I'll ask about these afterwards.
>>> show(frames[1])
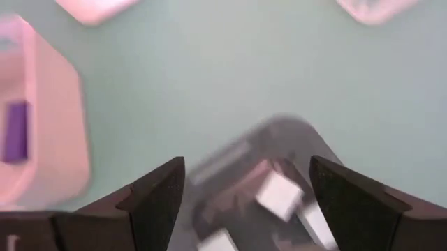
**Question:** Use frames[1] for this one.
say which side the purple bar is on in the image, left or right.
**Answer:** Left

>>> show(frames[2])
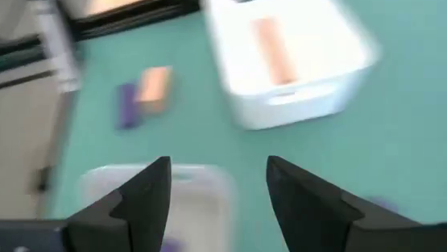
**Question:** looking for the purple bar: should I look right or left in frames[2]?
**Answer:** Left

